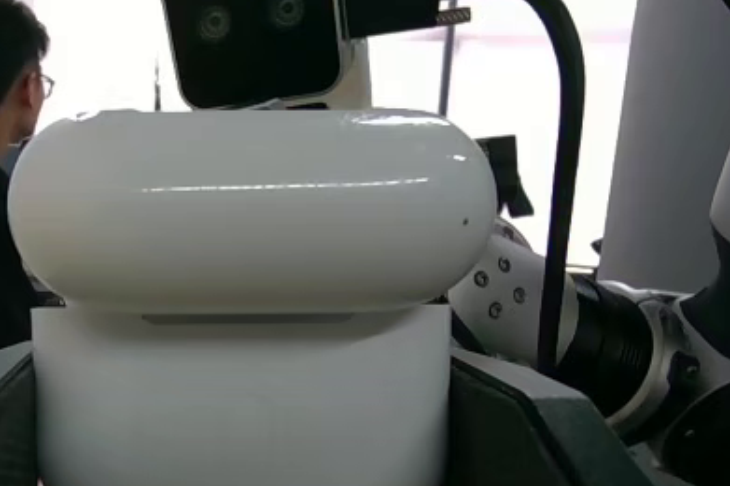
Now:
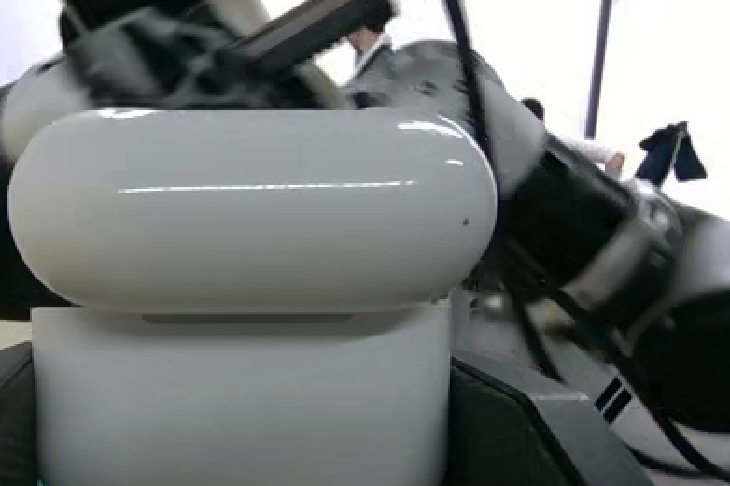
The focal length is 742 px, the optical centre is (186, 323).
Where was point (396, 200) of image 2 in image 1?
moved
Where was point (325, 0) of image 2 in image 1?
moved
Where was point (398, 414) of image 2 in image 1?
moved
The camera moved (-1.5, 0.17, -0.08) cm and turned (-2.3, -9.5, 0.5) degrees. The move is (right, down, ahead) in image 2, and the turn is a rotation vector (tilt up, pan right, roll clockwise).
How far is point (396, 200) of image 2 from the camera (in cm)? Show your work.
In image 1: it moved, so can't triangulate
Estimated depth ≈ 7.7 cm
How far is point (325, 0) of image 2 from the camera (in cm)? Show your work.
In image 1: it moved, so can't triangulate
Estimated depth ≈ 16.5 cm
